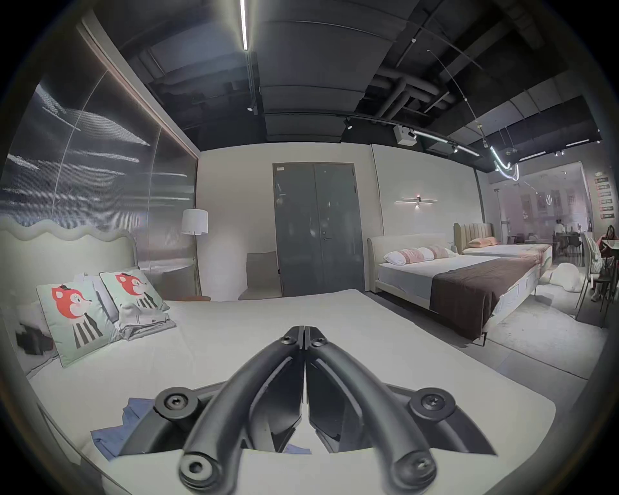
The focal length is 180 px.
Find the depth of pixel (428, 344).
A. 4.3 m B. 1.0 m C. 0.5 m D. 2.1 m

C

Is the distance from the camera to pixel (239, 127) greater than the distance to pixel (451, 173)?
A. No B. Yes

A

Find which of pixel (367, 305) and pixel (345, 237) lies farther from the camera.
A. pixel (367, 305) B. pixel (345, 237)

B

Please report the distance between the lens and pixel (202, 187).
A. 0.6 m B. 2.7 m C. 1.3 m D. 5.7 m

B

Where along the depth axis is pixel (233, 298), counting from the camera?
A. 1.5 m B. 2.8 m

B

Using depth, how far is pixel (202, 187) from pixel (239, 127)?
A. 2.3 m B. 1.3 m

B

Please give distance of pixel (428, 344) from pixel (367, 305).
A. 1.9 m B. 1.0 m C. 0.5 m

C

